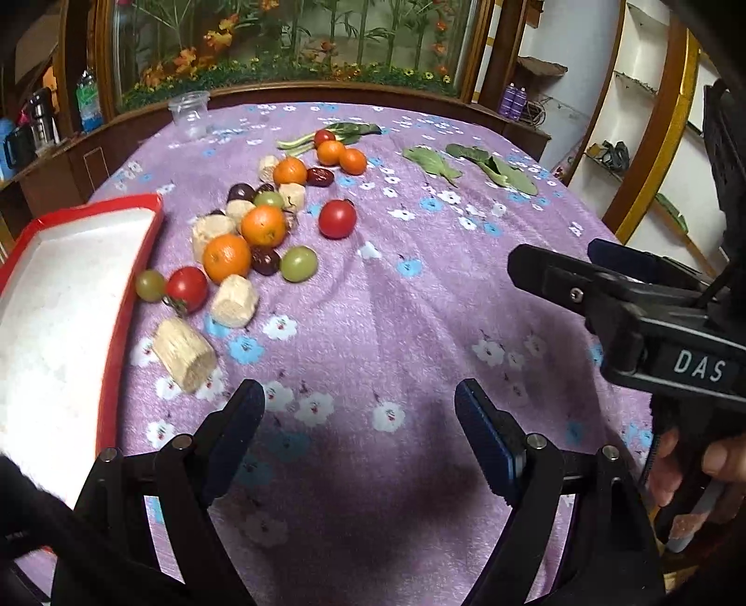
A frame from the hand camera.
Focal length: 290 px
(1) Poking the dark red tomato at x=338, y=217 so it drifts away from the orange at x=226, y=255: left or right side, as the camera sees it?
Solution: left
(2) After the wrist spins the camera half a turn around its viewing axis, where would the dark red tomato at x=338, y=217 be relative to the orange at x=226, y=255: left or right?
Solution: left
